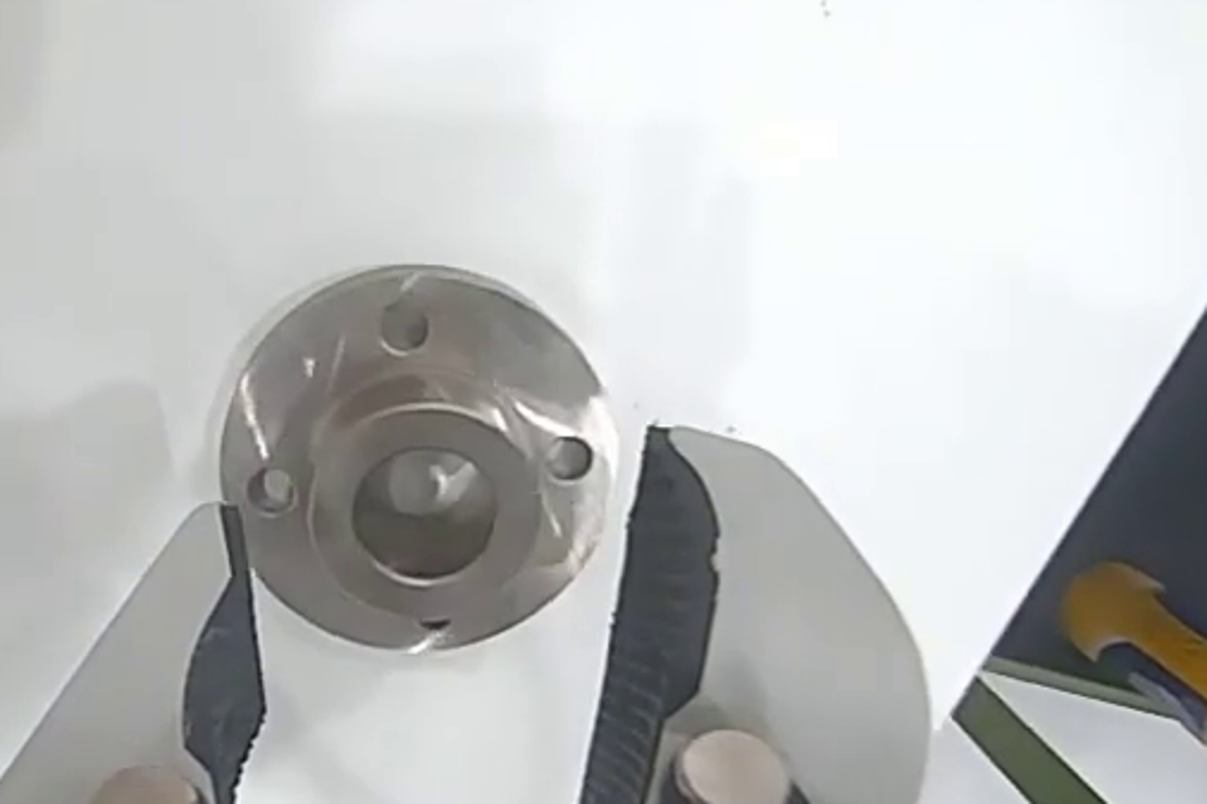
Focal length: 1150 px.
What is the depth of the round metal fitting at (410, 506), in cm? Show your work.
Actual span: about 5.4 cm
Endpoints: (390, 648), (444, 270)
Span in pixels = sqrt((444 - 390)^2 + (648 - 270)^2) = 382 px
Distance from the camera = focal length * actual span / span in pixels = 1150 * 5.4 / 382 = 16.3 cm
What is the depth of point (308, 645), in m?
0.18
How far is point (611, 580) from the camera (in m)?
0.18
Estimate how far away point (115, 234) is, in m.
0.15
